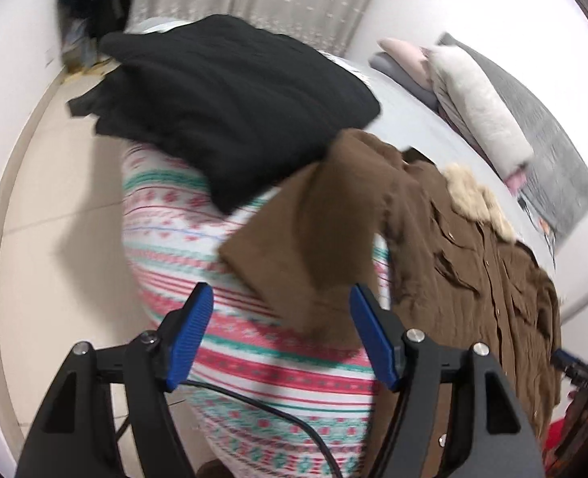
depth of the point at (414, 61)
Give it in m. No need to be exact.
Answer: Somewhere near 1.09m.
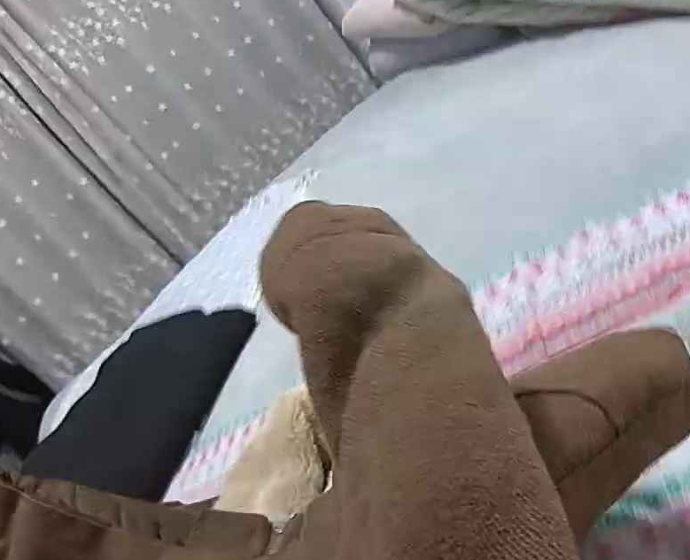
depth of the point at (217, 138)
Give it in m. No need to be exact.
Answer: Somewhere near 2.32m.
